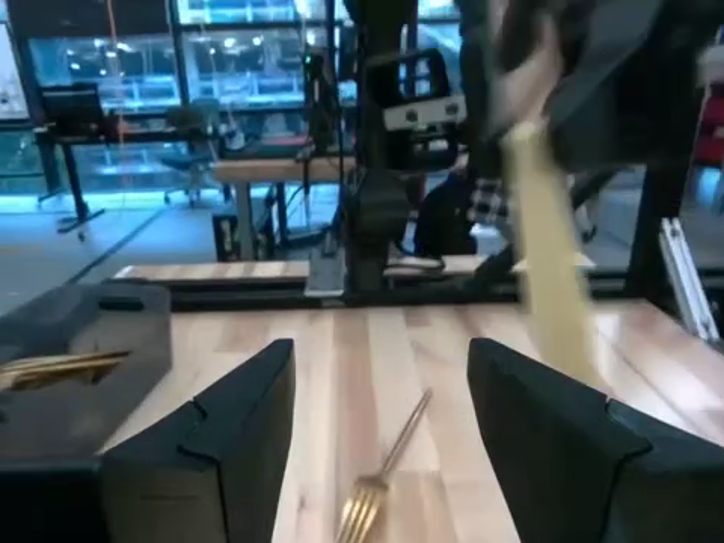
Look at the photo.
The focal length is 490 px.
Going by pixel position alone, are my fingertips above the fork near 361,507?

Yes.

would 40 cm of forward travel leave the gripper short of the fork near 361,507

No.

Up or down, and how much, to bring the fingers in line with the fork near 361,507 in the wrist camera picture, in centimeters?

Aligning the fingers with the fork near 361,507, as seen in the wrist camera, takes a vertical move of 21.0 cm down.

